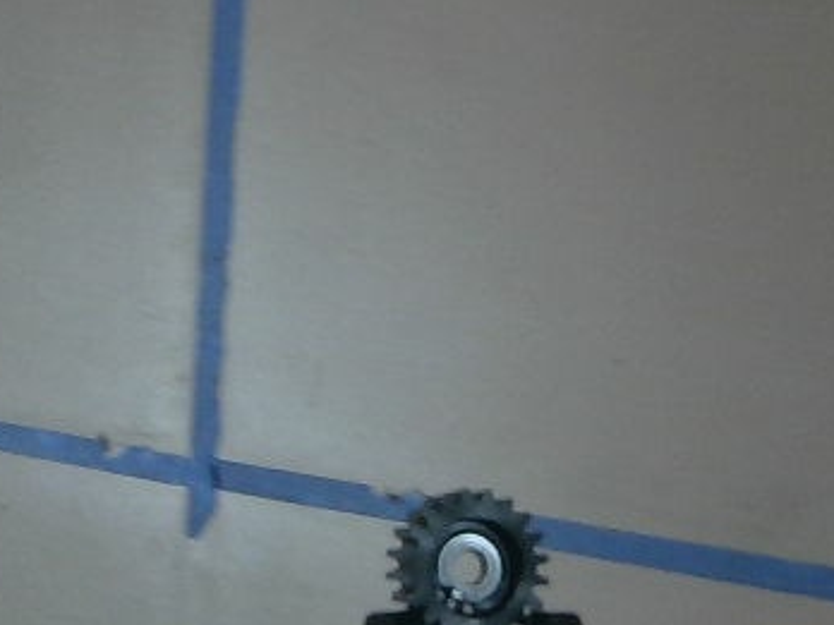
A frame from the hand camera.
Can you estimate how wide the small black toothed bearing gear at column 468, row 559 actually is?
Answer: About 0.022 m.
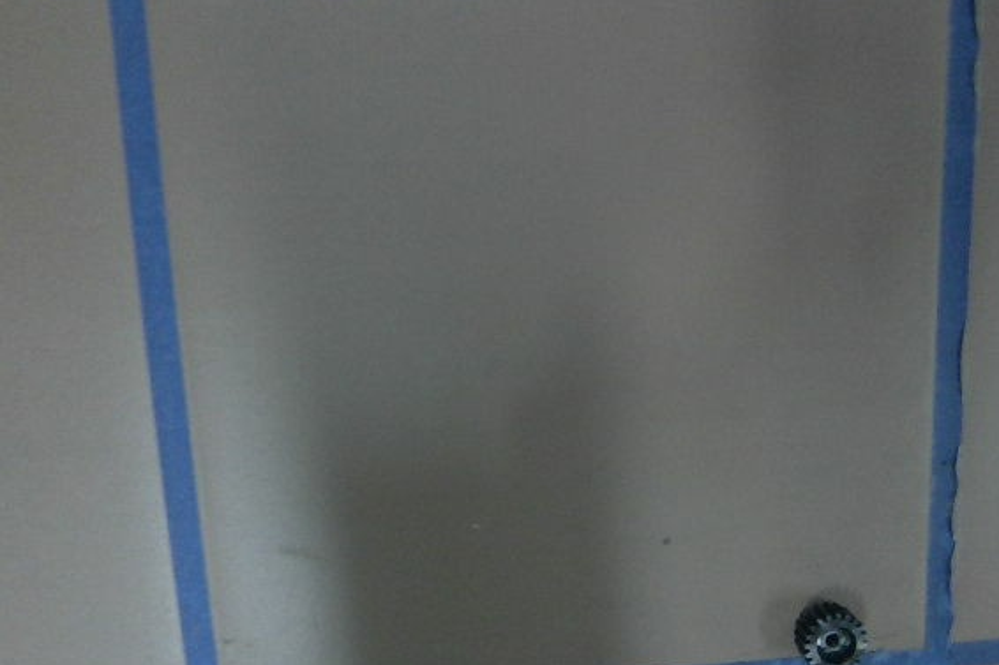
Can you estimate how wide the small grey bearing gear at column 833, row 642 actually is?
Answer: About 0.025 m.
